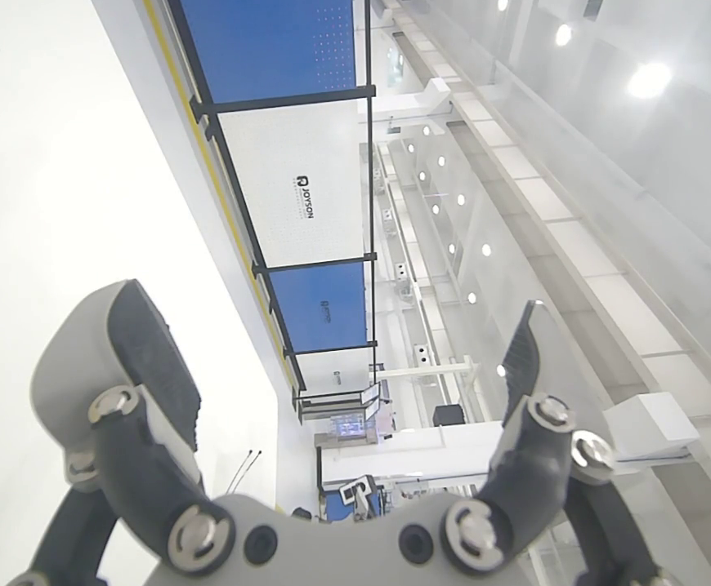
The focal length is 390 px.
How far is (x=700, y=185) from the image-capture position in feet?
10.509

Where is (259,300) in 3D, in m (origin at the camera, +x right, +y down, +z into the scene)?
(-0.805, 0.065, 3.009)

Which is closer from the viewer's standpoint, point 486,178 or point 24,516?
point 24,516

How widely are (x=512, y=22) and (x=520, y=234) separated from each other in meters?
2.896

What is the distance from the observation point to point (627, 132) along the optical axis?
3.747m

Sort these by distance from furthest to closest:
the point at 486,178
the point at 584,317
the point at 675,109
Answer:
the point at 486,178
the point at 584,317
the point at 675,109

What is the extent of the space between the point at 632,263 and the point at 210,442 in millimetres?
4682

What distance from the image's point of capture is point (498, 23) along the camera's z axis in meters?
5.249

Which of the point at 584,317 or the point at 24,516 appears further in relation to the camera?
the point at 584,317

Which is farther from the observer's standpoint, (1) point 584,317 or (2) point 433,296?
(2) point 433,296

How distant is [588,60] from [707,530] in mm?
4717

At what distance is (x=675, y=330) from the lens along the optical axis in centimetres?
359.1

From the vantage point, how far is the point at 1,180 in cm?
22.3

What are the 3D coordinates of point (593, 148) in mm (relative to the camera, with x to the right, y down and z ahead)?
(2648, -1630, 4134)

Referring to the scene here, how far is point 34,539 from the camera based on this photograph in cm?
22.8

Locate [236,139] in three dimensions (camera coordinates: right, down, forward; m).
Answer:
(-0.718, -0.924, 2.140)

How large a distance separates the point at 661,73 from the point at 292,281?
3.778 metres

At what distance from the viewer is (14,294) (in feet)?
0.745

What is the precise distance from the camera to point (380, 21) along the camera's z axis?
22.936ft

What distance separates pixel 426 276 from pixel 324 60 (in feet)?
17.269

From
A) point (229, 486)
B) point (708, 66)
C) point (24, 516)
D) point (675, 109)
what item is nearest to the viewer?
point (24, 516)

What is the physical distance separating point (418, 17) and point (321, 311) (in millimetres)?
6910

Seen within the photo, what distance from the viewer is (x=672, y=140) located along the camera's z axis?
10.922 feet
